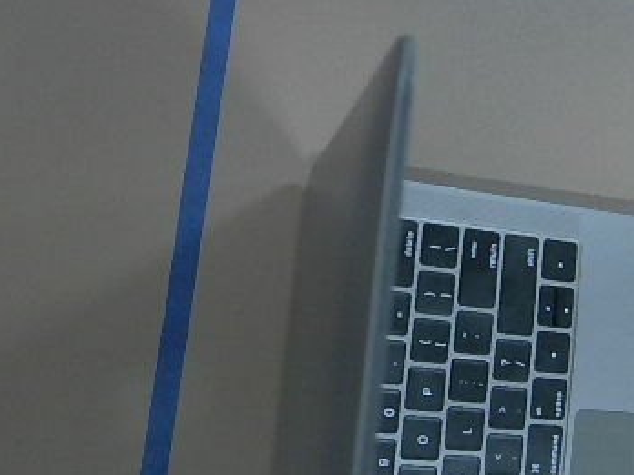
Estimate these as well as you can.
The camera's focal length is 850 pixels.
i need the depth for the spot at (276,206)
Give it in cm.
I'd say 32.3 cm.
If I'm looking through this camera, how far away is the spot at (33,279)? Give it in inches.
I'd say 11.6 in.
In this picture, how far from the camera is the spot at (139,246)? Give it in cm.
The depth is 30.6 cm.
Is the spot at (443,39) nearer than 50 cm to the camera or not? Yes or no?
Yes
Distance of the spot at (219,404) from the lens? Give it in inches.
The depth is 12.5 in.
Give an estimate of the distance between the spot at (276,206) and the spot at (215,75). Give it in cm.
My estimate is 5.5 cm.
